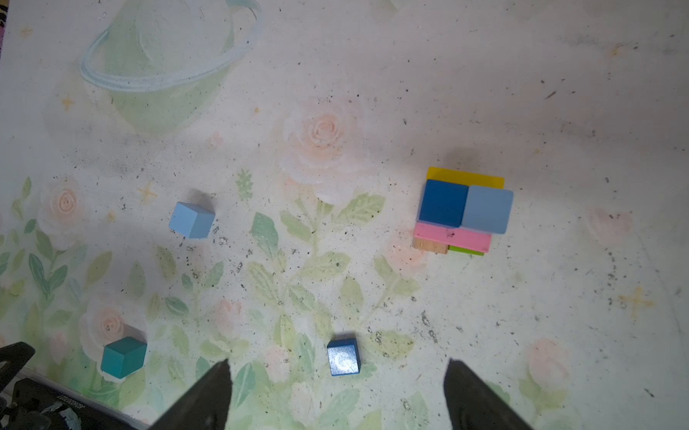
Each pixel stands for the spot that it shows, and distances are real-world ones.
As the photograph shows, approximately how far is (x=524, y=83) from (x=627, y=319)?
22.1cm

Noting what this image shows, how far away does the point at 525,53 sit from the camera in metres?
0.261

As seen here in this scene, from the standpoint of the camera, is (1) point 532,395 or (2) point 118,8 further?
(2) point 118,8

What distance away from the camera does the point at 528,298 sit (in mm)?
246

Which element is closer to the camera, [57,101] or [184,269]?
[184,269]

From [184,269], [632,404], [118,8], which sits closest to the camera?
[632,404]

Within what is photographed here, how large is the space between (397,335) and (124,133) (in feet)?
1.376

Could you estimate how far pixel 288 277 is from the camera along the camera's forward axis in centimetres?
28.9

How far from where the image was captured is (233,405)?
29.3cm

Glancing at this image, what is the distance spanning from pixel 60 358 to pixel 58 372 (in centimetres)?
1.9

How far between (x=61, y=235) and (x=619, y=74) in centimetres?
67.3

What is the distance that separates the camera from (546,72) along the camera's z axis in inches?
10.08

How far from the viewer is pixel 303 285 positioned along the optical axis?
28.6cm

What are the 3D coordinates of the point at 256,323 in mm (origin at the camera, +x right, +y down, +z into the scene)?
(-103, 119, 293)

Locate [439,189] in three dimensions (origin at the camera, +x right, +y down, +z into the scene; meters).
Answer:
(0.070, -0.016, 0.194)

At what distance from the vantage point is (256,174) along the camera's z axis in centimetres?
30.4

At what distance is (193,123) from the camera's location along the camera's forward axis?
1.064 feet

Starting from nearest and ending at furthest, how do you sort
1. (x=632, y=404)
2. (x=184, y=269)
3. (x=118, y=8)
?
(x=632, y=404) < (x=184, y=269) < (x=118, y=8)

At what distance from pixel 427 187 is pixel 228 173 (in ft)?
0.772

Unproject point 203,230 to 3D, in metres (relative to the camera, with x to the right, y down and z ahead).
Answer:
(-0.167, 0.018, 0.301)

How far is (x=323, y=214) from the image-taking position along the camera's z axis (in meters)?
0.287

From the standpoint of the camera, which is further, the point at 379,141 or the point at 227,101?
the point at 227,101

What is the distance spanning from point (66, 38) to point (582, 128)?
2.117ft
